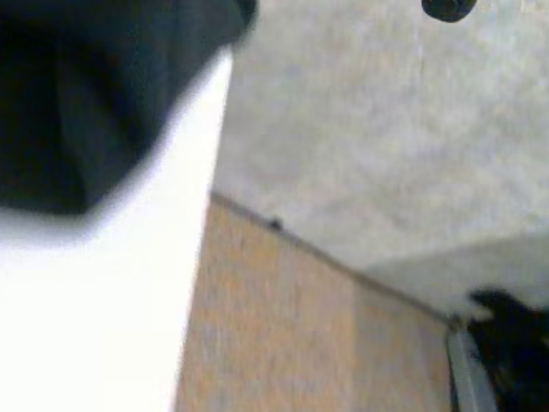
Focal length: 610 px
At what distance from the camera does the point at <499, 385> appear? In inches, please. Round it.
57 in
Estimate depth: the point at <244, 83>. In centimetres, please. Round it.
84 cm
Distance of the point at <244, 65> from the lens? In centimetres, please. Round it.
81 cm
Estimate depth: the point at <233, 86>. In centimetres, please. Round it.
85 cm
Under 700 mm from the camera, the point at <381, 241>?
no
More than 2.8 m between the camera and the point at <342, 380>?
no
